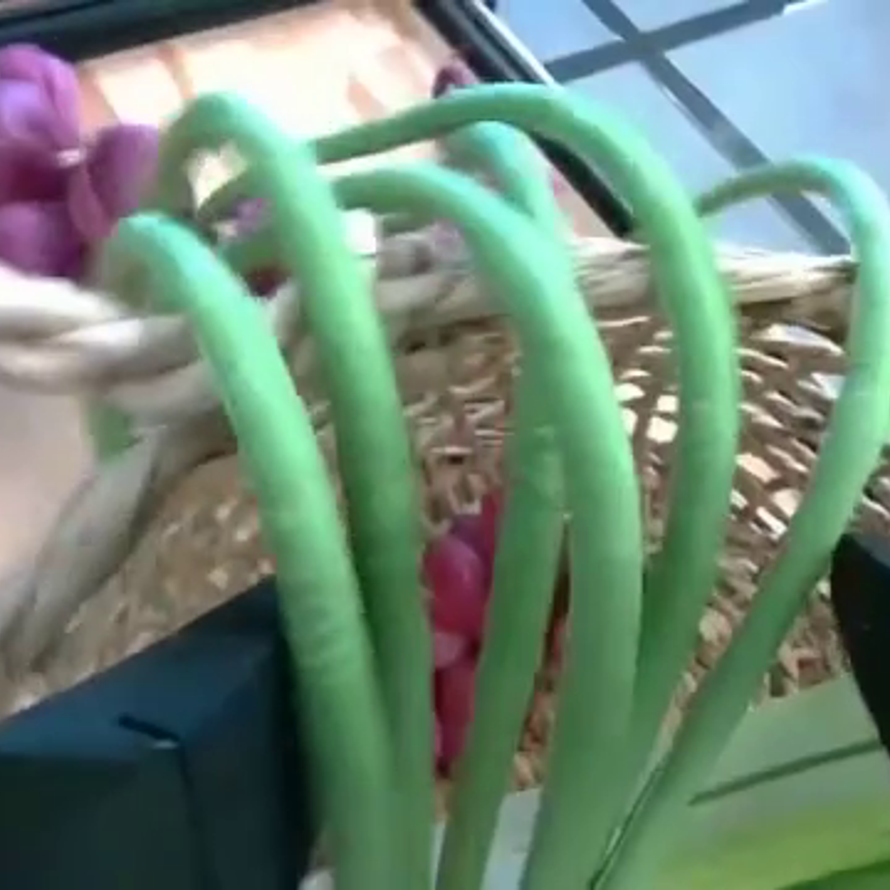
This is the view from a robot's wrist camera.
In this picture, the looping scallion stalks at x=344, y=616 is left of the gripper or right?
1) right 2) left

2

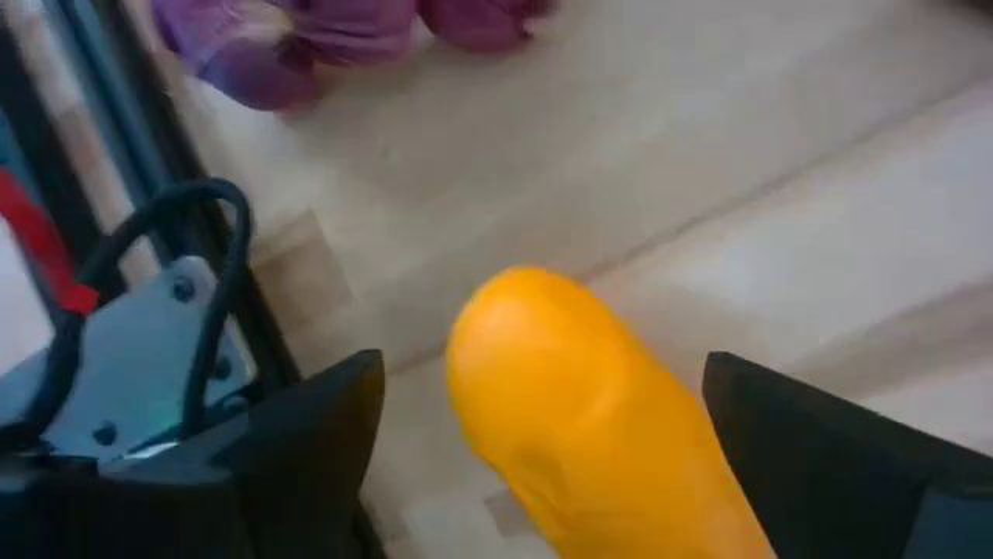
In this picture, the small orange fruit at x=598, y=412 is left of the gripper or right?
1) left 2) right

2

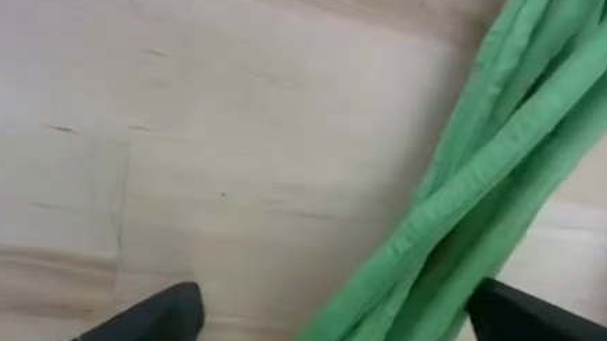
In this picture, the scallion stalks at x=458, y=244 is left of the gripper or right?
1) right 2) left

1

